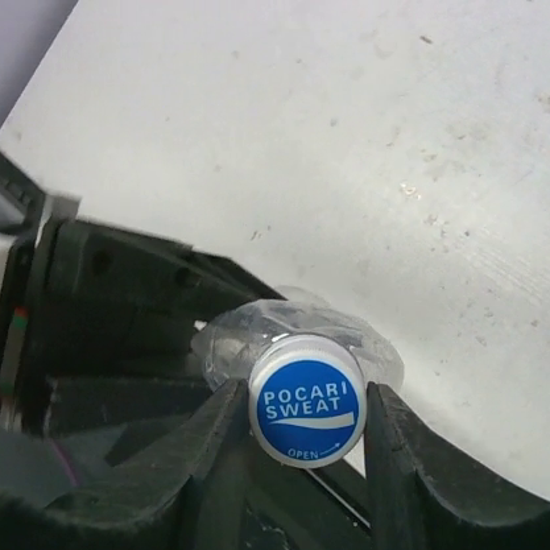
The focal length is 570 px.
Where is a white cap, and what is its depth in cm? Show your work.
Position in the image: (306, 376)
Endpoints: (307, 335), (307, 467)
Size in the image = 467 - 335 = 132 px
True size ≈ 3.2 cm
Distance = focal length * true size / size in the image = 570 * 3.2 / 132 = 13.8 cm
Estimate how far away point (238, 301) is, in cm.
21.9
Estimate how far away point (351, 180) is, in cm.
53.1
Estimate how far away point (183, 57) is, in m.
0.60
